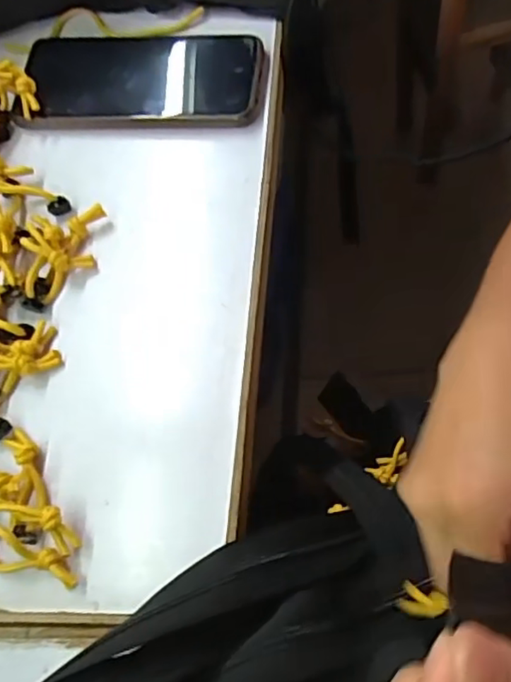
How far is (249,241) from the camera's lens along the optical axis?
351 mm

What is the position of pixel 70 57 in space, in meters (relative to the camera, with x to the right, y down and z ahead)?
(-0.124, -0.199, 0.435)

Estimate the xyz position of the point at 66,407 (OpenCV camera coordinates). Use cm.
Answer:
(-9.7, 3.6, 32.8)

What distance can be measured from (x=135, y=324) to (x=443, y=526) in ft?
0.685

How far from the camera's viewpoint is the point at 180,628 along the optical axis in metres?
0.238

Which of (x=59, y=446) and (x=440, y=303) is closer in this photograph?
(x=59, y=446)

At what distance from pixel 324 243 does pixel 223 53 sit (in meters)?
0.759

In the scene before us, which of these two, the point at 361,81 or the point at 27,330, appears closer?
the point at 27,330

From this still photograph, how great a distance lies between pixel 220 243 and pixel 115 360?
92 millimetres

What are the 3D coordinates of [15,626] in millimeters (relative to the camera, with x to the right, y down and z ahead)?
(-109, 135, 291)

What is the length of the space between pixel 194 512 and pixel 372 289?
0.991 metres

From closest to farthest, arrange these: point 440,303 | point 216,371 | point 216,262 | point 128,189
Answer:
point 216,371
point 216,262
point 128,189
point 440,303

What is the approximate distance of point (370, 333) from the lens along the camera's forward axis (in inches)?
49.95

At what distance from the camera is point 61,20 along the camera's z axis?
0.452m

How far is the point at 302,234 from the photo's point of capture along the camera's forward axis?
1117 millimetres

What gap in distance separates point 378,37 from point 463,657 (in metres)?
1.428

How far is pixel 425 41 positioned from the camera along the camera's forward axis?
1.334 metres

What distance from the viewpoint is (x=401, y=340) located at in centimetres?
127.0

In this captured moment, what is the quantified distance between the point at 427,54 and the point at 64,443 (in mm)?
1394

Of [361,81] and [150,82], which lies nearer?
[150,82]

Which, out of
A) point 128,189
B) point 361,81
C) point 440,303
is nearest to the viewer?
point 128,189

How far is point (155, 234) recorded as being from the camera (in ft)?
1.223

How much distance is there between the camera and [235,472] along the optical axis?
0.966ft
